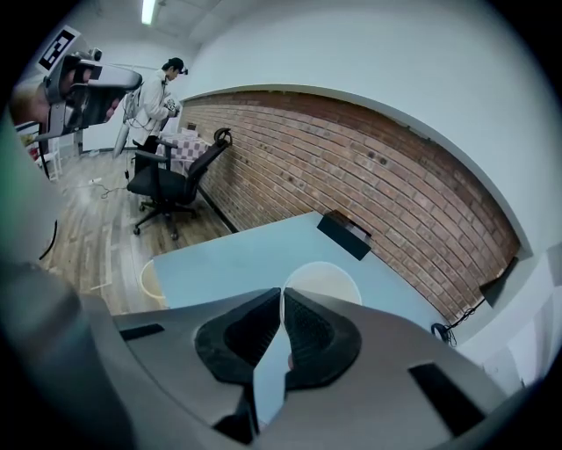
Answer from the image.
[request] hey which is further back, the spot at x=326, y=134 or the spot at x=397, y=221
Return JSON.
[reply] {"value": "spot at x=326, y=134"}
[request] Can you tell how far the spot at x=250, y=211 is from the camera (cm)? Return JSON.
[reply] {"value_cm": 122.3}
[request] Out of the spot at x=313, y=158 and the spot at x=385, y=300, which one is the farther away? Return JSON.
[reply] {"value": "spot at x=313, y=158"}
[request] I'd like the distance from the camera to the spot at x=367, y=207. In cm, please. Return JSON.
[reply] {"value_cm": 65.9}
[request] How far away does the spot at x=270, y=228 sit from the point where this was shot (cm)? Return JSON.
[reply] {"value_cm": 48.3}
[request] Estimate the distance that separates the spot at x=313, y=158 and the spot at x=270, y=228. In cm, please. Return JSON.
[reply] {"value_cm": 57.9}
